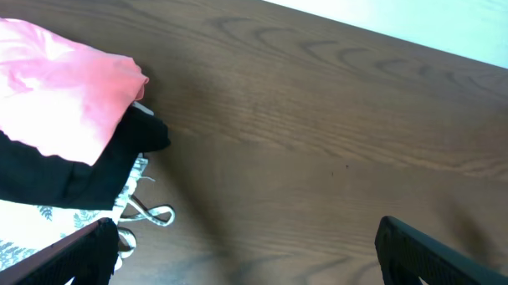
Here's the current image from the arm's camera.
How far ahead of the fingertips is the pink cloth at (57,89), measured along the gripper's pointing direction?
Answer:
around 7.5 in
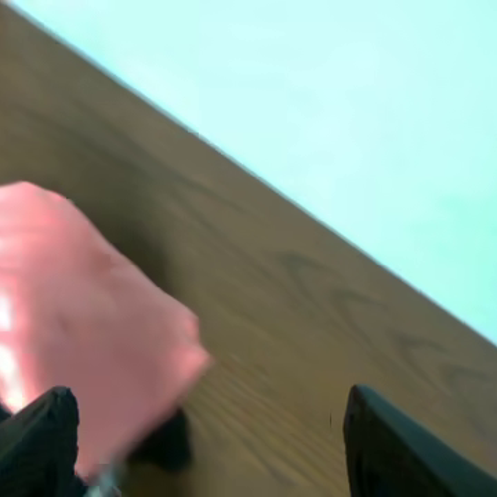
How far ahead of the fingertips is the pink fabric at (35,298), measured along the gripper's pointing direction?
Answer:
around 6.6 in
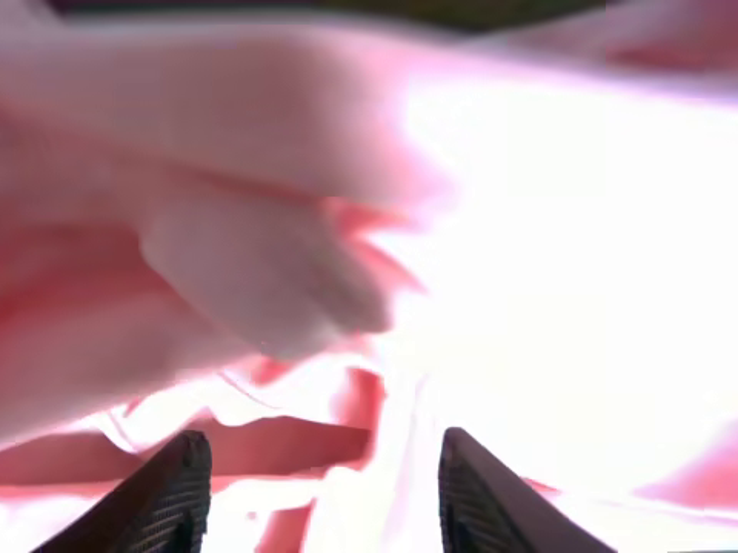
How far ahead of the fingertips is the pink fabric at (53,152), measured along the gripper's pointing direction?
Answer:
around 1.9 in
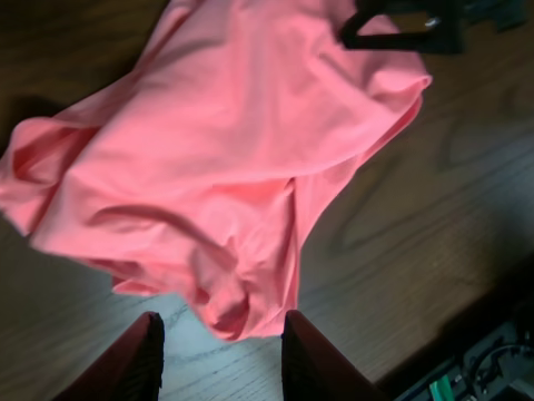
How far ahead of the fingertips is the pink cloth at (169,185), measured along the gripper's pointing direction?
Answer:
around 6.4 in
